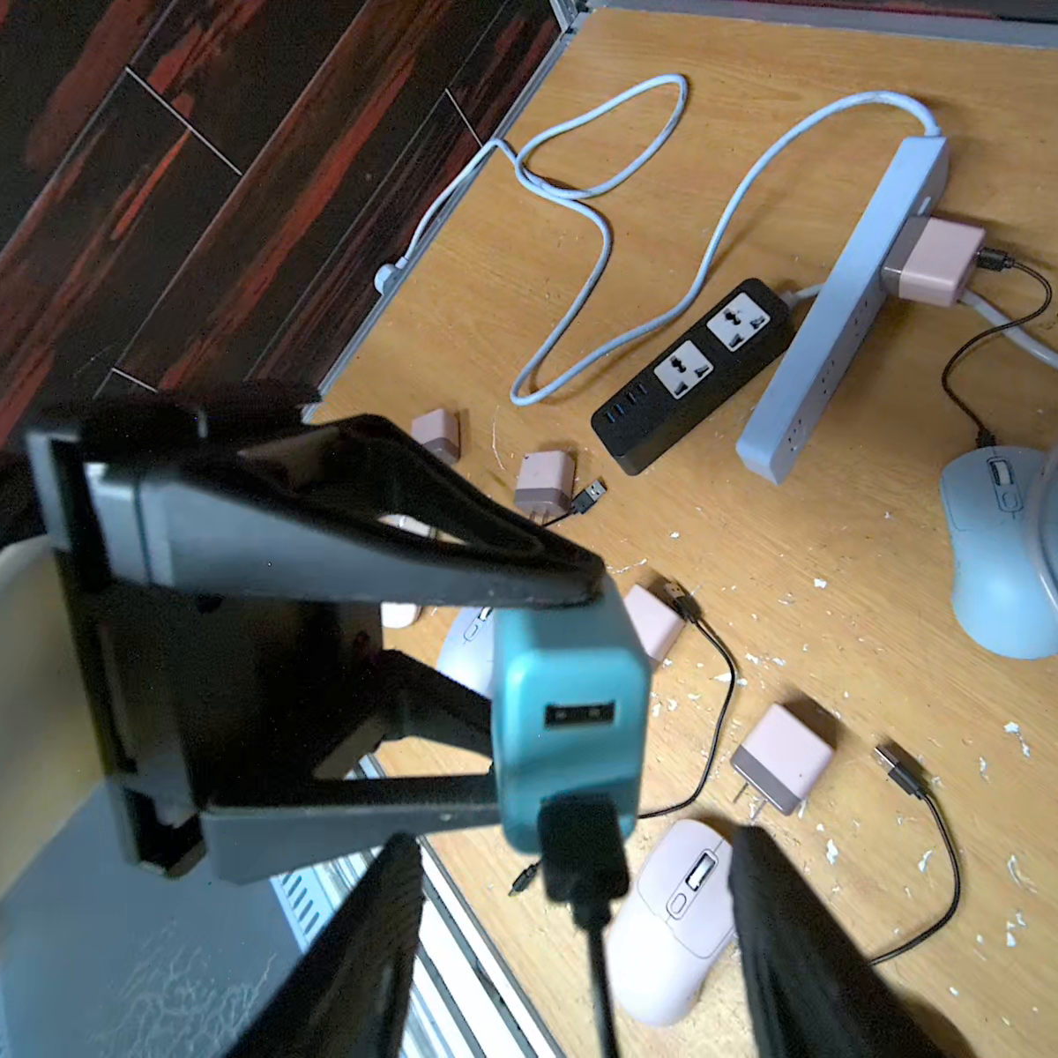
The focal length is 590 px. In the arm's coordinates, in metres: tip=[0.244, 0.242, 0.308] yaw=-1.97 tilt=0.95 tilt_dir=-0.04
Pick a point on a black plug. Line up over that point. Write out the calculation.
Black plug: pixel (583, 853)
Where the gripper would land: (592, 866)
Error right in the image: about -0.002 m
Error up in the image: about 0.001 m
Image right, in the arm's axes = (cos(yaw), sin(yaw)) = (cos(-1.97), sin(-1.97)) = (-0.389, -0.921)
Image up, in the arm's axes = (-sin(yaw), cos(yaw)) = (0.921, -0.389)
Move = error right * image right + error up * image up = -0.002 * (-0.389, -0.921) + 0.001 * (0.921, -0.389) = (0.002, 0.001) m
New position = tip + move = (0.244, 0.242) + (0.002, 0.001) = (0.246, 0.243) m
Distance to move = sqrt(0.002^2 + 0.001^2) = 0.002 m
Lined up before the move (within 0.02 m)? 0.002 < 0.02, so yes
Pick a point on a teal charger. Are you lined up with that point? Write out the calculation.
Teal charger: pixel (569, 706)
Where the gripper would land: (592, 866)
Error right in the image: about -0.002 m
Error up in the image: about 0.023 m
Image right, in the arm's axes = (cos(yaw), sin(yaw)) = (cos(-1.97), sin(-1.97)) = (-0.389, -0.921)
Image up, in the arm's axes = (-sin(yaw), cos(yaw)) = (0.921, -0.389)
Move = error right * image right + error up * image up = -0.002 * (-0.389, -0.921) + 0.023 * (0.921, -0.389) = (0.022, -0.007) m
New position = tip + move = (0.244, 0.242) + (0.022, -0.007) = (0.266, 0.235) m
Distance to move = sqrt(0.022^2 + (-0.007)^2) = 0.023 m
Lined up (within 0.02 m)? 0.023 >= 0.02, so no
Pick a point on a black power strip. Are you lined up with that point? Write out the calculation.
Black power strip: pixel (692, 376)
Where the gripper would land: (592, 866)
Error right in the image: about -0.030 m, ignoring height (the point only appears right of the landing spot because of the viewpoint)
Error up in the image: about 0.272 m
Image right, in the arm's axes = (cos(yaw), sin(yaw)) = (cos(-1.97), sin(-1.97)) = (-0.389, -0.921)
Image up, in the arm's axes = (-sin(yaw), cos(yaw)) = (0.921, -0.389)
Move = error right * image right + error up * image up = -0.030 * (-0.389, -0.921) + 0.272 * (0.921, -0.389) = (0.262, -0.078) m
New position = tip + move = (0.244, 0.242) + (0.262, -0.078) = (0.506, 0.164) m
Distance to move = sqrt(0.262^2 + (-0.078)^2) = 0.273 m
Lined up (within 0.02 m)? 0.273 >= 0.02, so no
